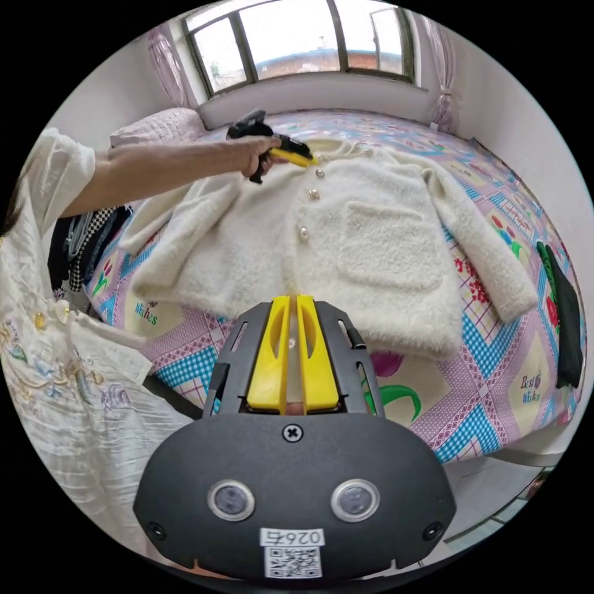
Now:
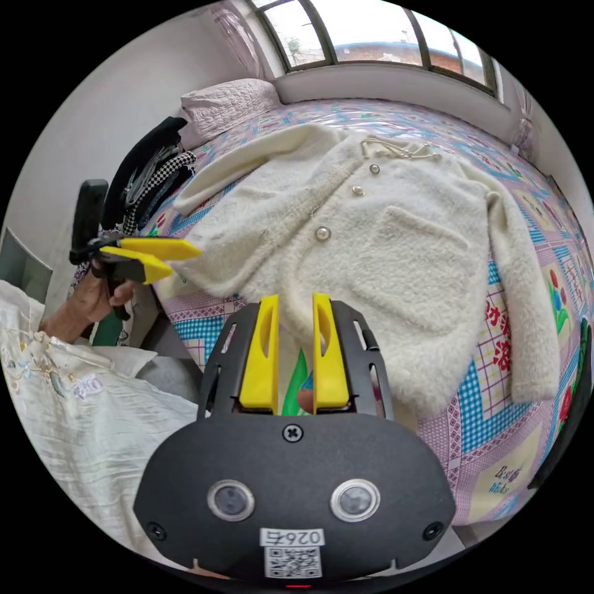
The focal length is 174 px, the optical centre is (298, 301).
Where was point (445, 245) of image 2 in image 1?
[405, 222]
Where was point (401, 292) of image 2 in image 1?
[387, 267]
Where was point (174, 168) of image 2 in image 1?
[111, 210]
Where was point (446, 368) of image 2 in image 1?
[453, 312]
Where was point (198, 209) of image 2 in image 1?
[147, 245]
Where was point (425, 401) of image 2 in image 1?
[451, 343]
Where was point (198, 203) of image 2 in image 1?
[146, 239]
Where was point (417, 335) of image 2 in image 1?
[417, 295]
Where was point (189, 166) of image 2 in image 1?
[126, 206]
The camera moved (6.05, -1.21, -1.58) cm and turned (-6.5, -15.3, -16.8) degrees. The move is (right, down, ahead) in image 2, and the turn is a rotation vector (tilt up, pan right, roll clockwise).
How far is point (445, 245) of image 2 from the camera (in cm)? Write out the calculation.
Match in image 1: (405, 222)
Lens distortion: too large to triangulate
Estimated depth ≈ 18.1 cm
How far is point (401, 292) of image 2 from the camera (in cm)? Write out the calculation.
Match in image 1: (387, 267)
Lens distortion: too large to triangulate
Estimated depth ≈ 18.5 cm
